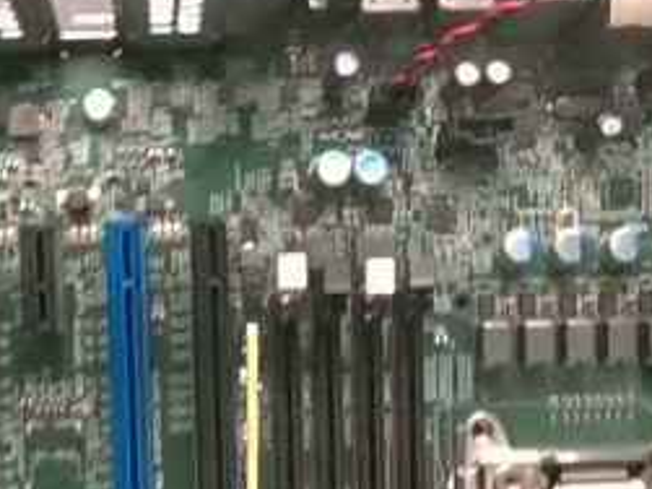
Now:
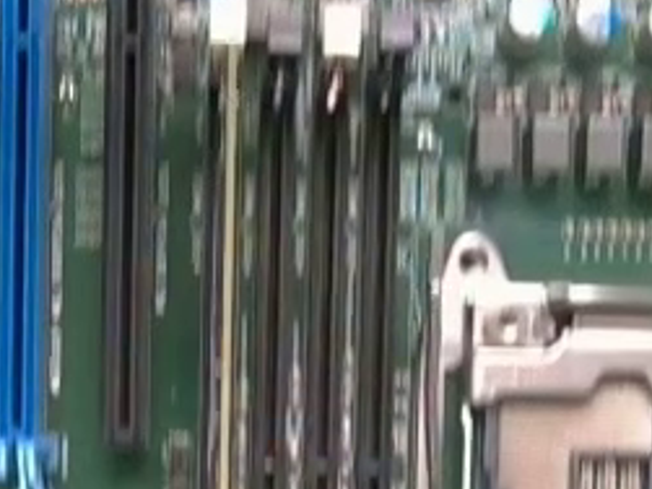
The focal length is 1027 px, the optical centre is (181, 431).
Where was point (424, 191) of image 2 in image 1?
[442, 377]
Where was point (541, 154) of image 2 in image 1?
[531, 349]
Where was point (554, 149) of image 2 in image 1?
[541, 344]
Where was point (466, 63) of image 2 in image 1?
[469, 277]
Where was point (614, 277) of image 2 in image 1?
[590, 441]
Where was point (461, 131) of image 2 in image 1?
[468, 330]
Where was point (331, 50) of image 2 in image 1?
[373, 290]
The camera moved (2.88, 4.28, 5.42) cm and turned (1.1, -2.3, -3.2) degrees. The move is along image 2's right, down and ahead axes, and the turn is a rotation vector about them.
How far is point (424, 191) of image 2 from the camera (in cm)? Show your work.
In image 1: (442, 377)
Lens distortion: small
With the camera's turn undone = (442, 377) rotated by (-1.1, 2.3, 3.2) degrees = (488, 412)
Shift in y = 412 - 191 = 221 px
Pixels from centre = 412 - 431 = -19 px
Depth = (focal length * move down - pixels from centre * move ahead) / shift = (1027 * 4.28 - (-19) * 5.42) / 221 = (4395.56 - (-102.98)) / 221 = 4498.54 / 221 = 20.4 cm
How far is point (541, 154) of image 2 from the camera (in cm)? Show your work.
In image 1: (531, 349)
Lens distortion: small
With the camera's turn undone = (531, 349) rotated by (-1.1, 2.3, 3.2) degrees = (581, 389)
Shift in y = 389 - 154 = 235 px
Pixels from centre = 389 - 431 = -42 px
Depth = (focal length * move down - pixels from centre * move ahead) / shift = (1027 * 4.28 - (-42) * 5.42) / 235 = (4395.56 - (-227.64)) / 235 = 4623.2 / 235 = 19.7 cm
